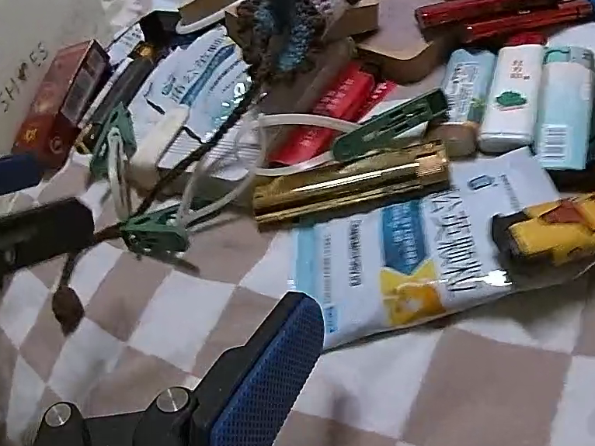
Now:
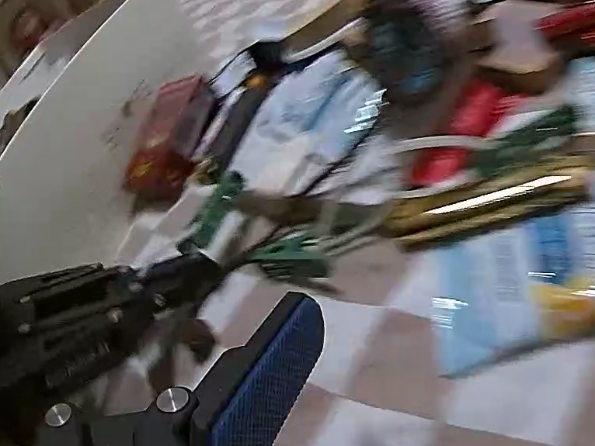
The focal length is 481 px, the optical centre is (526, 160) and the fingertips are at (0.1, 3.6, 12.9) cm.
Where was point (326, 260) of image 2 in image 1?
[187, 234]
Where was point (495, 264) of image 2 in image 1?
[346, 248]
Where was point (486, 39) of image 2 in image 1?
[371, 24]
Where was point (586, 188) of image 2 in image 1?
[442, 177]
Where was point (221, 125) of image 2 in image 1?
[107, 93]
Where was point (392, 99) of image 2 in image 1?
[261, 75]
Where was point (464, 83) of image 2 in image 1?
[341, 65]
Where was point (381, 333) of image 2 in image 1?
[231, 312]
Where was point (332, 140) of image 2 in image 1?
[207, 114]
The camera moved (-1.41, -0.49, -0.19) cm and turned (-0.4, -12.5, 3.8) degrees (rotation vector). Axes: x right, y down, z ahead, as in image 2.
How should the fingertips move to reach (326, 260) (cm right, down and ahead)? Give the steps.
Match in image 1: (187, 234)
Lens distortion: too large to triangulate
Depth: about 17.8 cm
Right of the camera: about -8.0 cm
Down from the camera: about 4.0 cm
Offset = (right, down, depth) - fingertips = (-8.0, 4.0, 17.8) - (0.1, 3.6, 12.9) = (-8.1, 0.4, 4.9) cm
Between the fingers? no
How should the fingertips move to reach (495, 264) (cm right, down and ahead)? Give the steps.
Match in image 1: (346, 248)
Lens distortion: too large to triangulate
Depth: about 16.9 cm
Right of the camera = (x - centre x) * depth / focal length = (495 - 526) * 16.9 / 481 = -1.1 cm
Down from the camera = (y - centre y) * depth / focal length = (264 - 160) * 16.9 / 481 = 3.7 cm
Offset = (right, down, depth) - fingertips = (-1.1, 3.7, 16.9) - (0.1, 3.6, 12.9) = (-1.2, 0.1, 4.0) cm
Between the fingers? no
